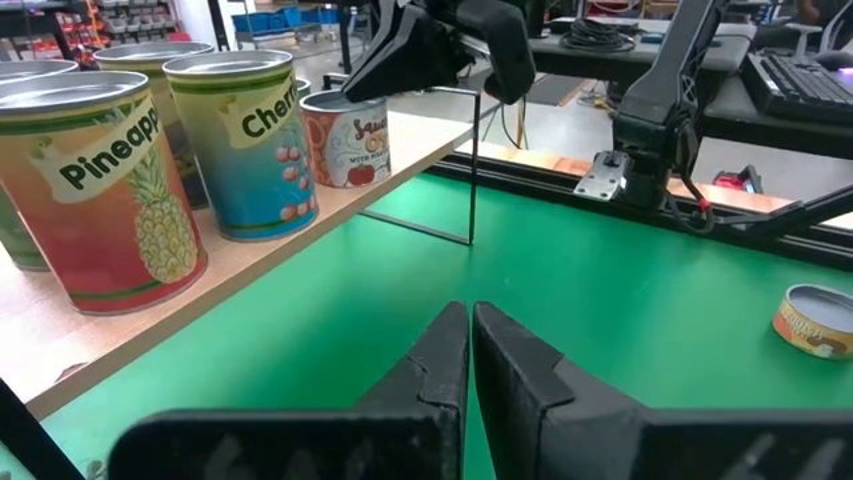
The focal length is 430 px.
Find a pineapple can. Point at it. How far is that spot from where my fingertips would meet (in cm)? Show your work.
Where the fingertips would meet: pixel (470, 319), depth ≈ 11.0 cm
Pineapple can: pixel (120, 187), depth ≈ 18.3 cm
Forward = object depth − fingertip depth = 18.3 − 11.0 = 7.3 cm
Right of the fingertips ≈ -14.3 cm
Down from the fingertips ≈ -4.3 cm
Total distance = √(forward² + right² + down²) = √(7.3² + (-14.3)² + (-4.3)²) = 16.6 cm
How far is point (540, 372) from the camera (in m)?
0.07
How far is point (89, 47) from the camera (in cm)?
291.9
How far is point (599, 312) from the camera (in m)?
0.42
